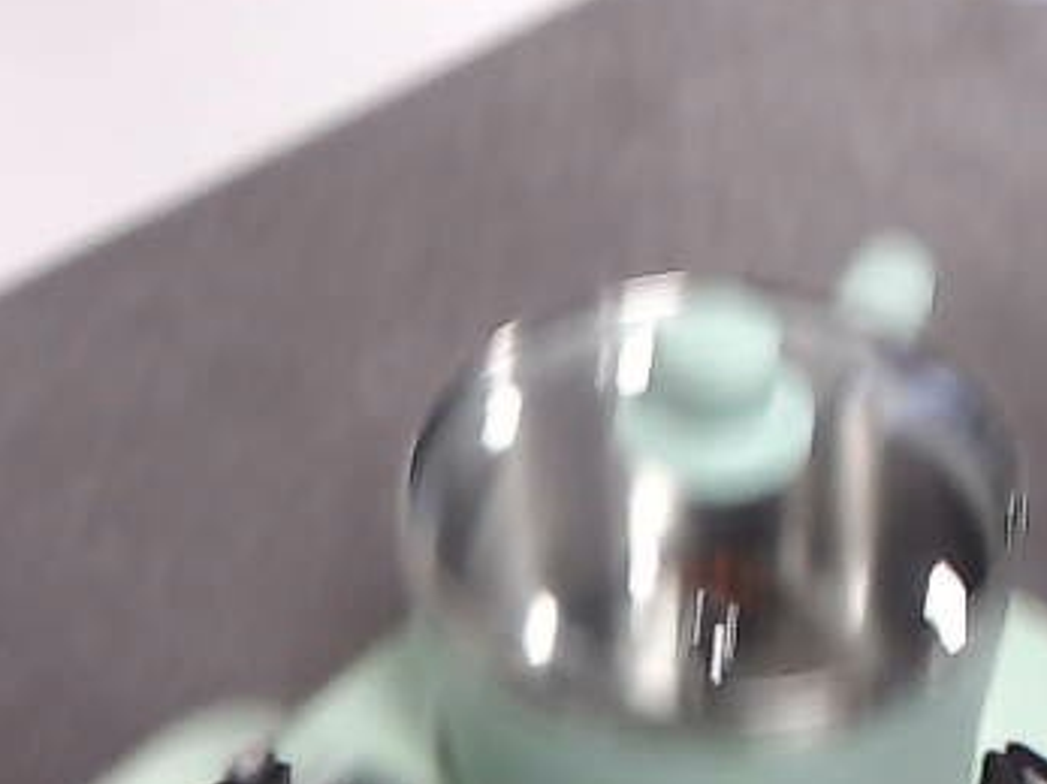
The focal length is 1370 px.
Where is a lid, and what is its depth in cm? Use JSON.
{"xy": [722, 471], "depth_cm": 34.5}
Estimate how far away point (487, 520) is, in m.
0.370
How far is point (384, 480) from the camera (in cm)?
58.0
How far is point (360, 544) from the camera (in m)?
0.550
